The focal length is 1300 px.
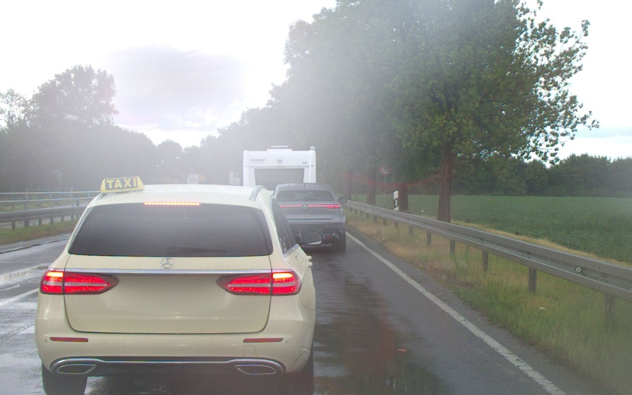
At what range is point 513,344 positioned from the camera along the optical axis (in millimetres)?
12126

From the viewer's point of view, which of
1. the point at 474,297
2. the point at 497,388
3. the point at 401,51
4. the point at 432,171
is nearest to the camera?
the point at 497,388

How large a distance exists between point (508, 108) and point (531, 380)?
1676 inches

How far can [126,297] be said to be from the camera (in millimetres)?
7633

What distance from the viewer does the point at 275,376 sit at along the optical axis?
7741mm

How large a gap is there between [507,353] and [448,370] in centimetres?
106

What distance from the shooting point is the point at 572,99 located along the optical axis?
47.0 m

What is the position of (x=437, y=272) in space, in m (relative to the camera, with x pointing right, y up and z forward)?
(2.00, -1.23, 21.37)

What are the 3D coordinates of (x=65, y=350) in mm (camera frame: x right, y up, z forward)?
(-1517, -921, 7860)

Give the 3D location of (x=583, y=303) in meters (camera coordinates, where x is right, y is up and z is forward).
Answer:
(3.31, -1.30, 16.04)

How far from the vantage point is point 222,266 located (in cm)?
785

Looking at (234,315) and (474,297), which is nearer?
(234,315)

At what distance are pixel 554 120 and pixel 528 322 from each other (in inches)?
1440

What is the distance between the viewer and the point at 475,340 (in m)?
12.7

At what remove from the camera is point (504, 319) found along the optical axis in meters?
13.9

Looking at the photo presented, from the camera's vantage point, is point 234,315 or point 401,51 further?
point 401,51

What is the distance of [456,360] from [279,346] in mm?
3376

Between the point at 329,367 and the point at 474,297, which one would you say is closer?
the point at 329,367

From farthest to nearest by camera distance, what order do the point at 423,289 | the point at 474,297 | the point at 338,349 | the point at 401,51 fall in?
the point at 401,51 > the point at 423,289 > the point at 474,297 > the point at 338,349

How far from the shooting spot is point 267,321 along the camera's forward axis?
784cm

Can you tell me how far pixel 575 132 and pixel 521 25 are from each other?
449cm

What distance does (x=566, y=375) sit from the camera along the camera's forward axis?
33.1ft

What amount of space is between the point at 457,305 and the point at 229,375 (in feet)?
27.4
